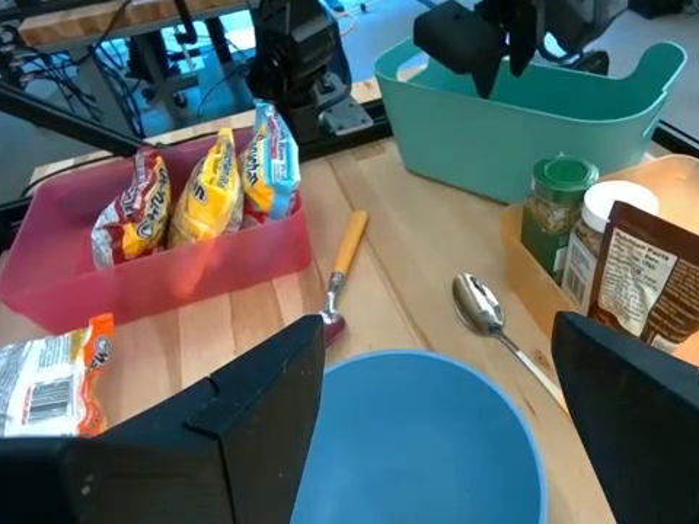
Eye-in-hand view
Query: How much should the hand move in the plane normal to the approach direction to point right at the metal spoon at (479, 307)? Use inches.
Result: 1.9in to the right, then 4.4in down
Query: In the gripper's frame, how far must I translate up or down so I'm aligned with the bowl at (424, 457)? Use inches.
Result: 6.4in down
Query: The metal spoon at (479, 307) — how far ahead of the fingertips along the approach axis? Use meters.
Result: 0.238m
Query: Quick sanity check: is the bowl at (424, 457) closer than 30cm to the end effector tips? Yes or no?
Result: yes
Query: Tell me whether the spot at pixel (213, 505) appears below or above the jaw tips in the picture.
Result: below
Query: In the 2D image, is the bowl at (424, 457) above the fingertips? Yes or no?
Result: no
